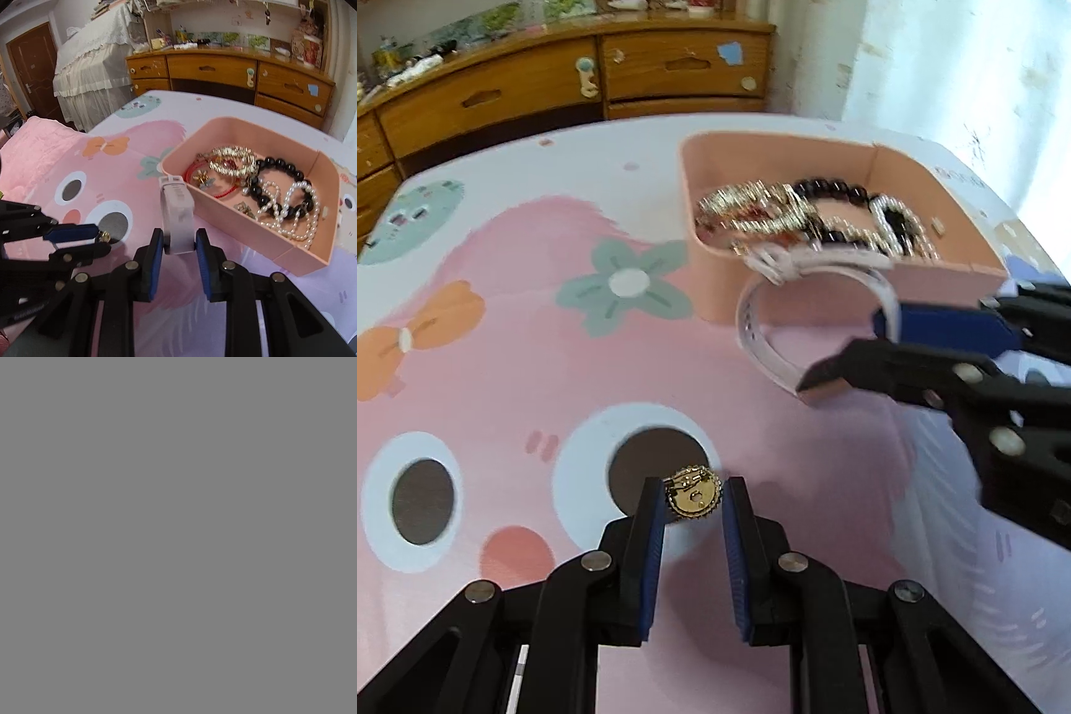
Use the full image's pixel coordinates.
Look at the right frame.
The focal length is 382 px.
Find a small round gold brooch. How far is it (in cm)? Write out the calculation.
Location: (693, 501)
Edges: (689, 466), (698, 518)
Apparent size = √((698 − 689)² + (518 − 466)²) = 53 px
Actual size ≈ 1.9 cm
Distance from the camera = focal length × actual size ÷ apparent size = 382 × 1.9 ÷ 53 = 13.7 cm
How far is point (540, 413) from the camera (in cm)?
16.1
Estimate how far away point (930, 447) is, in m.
0.153
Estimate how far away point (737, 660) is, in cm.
11.5
